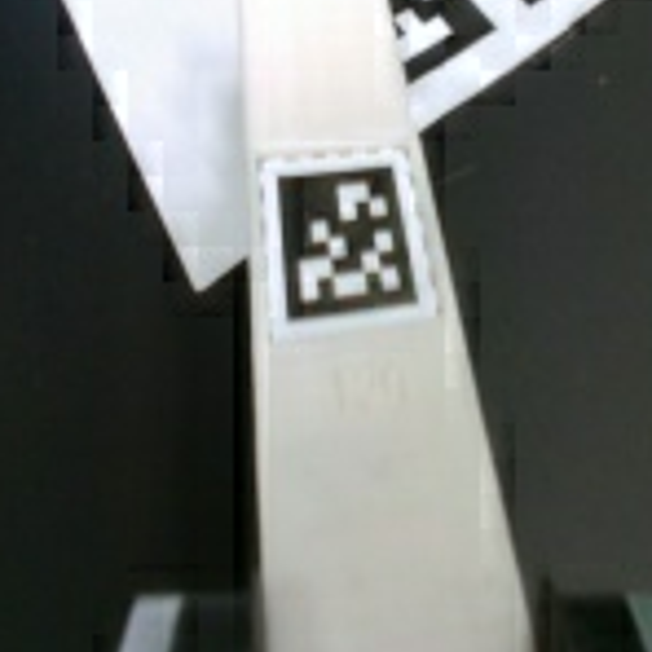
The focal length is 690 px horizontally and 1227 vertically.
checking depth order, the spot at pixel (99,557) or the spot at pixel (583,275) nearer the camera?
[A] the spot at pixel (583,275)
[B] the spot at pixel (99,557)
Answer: [B] the spot at pixel (99,557)
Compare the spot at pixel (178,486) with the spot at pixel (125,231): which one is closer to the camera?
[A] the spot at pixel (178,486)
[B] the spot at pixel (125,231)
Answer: [A] the spot at pixel (178,486)
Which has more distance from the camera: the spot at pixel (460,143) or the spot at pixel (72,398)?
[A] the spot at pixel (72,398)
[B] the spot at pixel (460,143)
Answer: [B] the spot at pixel (460,143)
